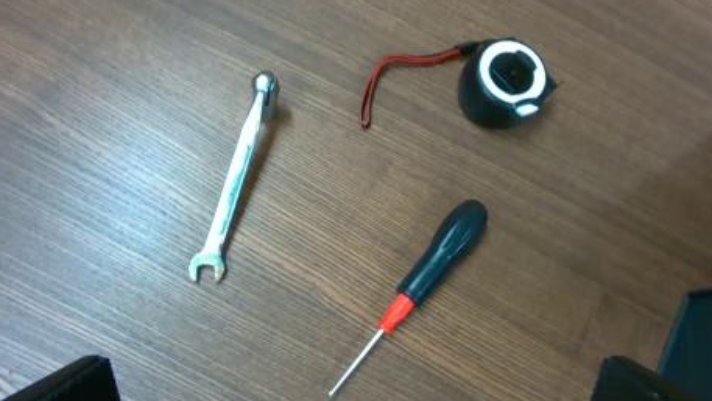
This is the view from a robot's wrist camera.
<question>Give me the range from the camera to the surface at column 125, row 19. (Unit: metres)</question>
<answer>From the look of it, the surface at column 125, row 19 is 0.333 m from the camera.</answer>
<question>Check whether the distance from the camera to the surface at column 602, row 75 is below 0.57 m. Yes or no?</question>
<answer>Yes.</answer>
<question>What's the z-distance of the surface at column 144, row 233 from the camera? (Unit: metres)</question>
<answer>Measured from the camera, the surface at column 144, row 233 is 0.297 m away.</answer>
<question>Less than 0.21 m between the lens and the surface at column 698, row 38? Yes or no?</question>
<answer>No.</answer>
